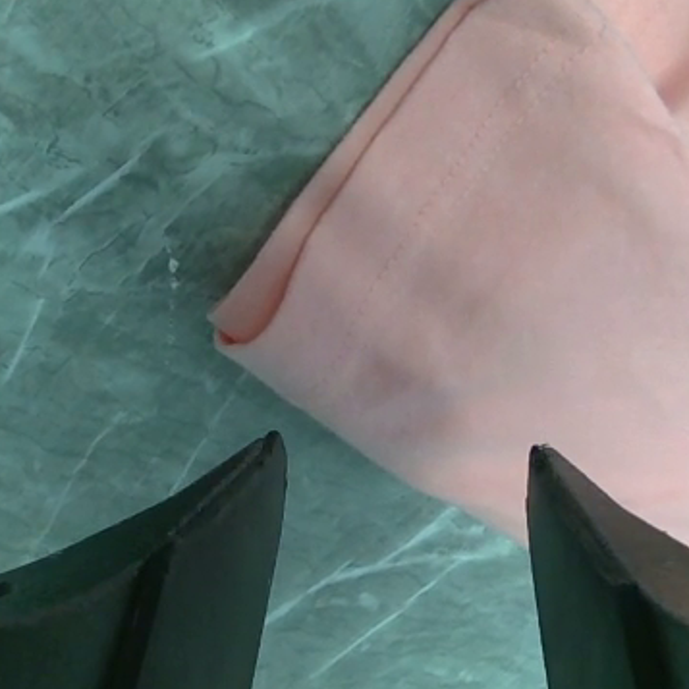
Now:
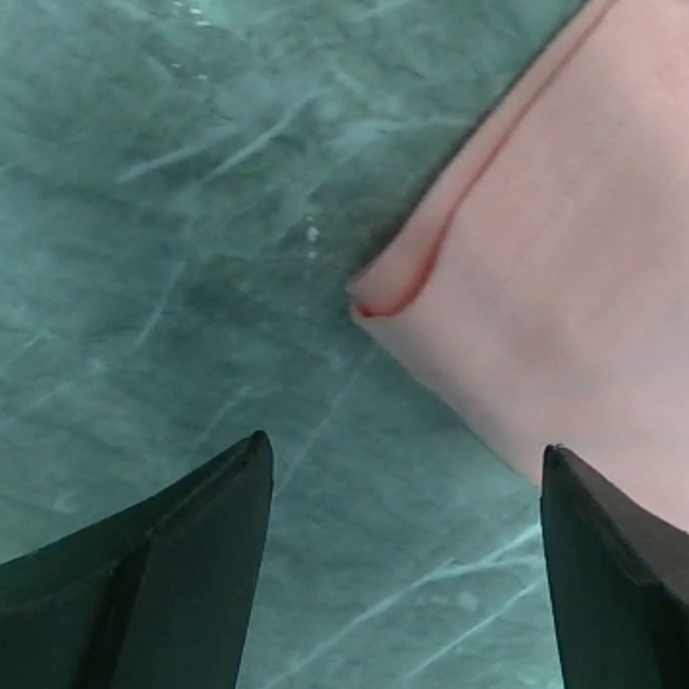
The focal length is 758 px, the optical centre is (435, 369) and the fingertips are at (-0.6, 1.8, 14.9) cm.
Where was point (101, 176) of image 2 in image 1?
out of view
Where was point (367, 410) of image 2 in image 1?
[245, 428]
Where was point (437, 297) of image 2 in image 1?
[293, 320]
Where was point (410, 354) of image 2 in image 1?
[273, 375]
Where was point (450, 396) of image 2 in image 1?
[317, 412]
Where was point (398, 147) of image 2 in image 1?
[252, 178]
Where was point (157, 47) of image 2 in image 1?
out of view
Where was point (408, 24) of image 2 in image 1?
[250, 60]
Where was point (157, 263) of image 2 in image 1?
[16, 302]
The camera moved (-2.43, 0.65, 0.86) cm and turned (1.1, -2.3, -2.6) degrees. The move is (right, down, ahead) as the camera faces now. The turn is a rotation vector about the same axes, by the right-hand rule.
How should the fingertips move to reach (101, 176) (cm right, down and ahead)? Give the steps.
In image 1: out of view, so can't triangulate
Estimated depth ≈ 14.2 cm
Right of the camera = (x - centre x) · depth / focal length = (101 - 435) · 14.2 / 758 = -6.3 cm
Down from the camera = (y - centre y) · depth / focal length = (176 - 369) · 14.2 / 758 = -3.6 cm
From the fingertips = (right, down, depth) - fingertips = (-6.3, -3.6, 14.2) - (-0.6, 1.8, 14.9) = (-5.7, -5.4, -0.7) cm
Would the fingertips close on that exact spot? no
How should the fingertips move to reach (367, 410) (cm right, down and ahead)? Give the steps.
In image 1: (245, 428)
Lens distortion: small
Corrected for the turn = (245, 428) rotated by (-1.1, 2.3, 2.6) degrees = (274, 434)
Parallax in x = 274 - 367 = -93 px
Pixels from centre = 274 - 435 = -161 px
Depth = (focal length · move right - pixels from centre · move ahead) / parallax = (758 · (-2.43) - (-161) · 0.86) / (-93) = (-1841.94 - (-138.46)) / (-93) = -1703.48 / (-93) = 18.3 cm
Right of the camera = (x - centre x) · depth / focal length = (367 - 435) · 18.3 / 758 = -1.6 cm
Down from the camera = (y - centre y) · depth / focal length = (410 - 369) · 18.3 / 758 = 1.0 cm
From the fingertips = (right, down, depth) - fingertips = (-1.6, 1.0, 18.3) - (-0.6, 1.8, 14.9) = (-1.0, -0.8, 3.4) cm
Would the fingertips close on that exact spot? no
